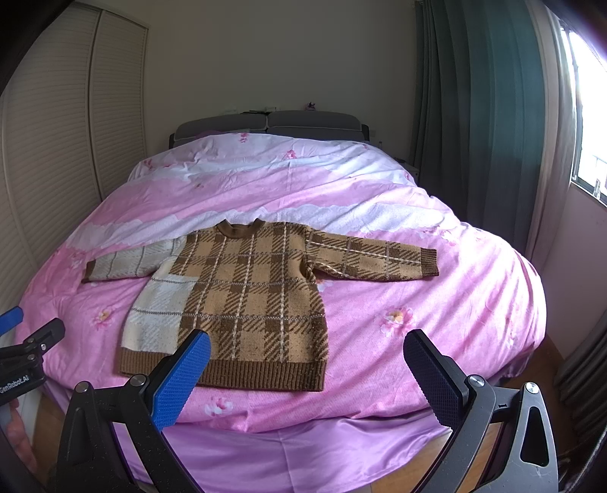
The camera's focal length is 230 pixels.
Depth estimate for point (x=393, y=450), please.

26.3 cm

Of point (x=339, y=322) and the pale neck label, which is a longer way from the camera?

This image doesn't seem to have a pale neck label in it.

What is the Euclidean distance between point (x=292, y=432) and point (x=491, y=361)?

40.0 cm

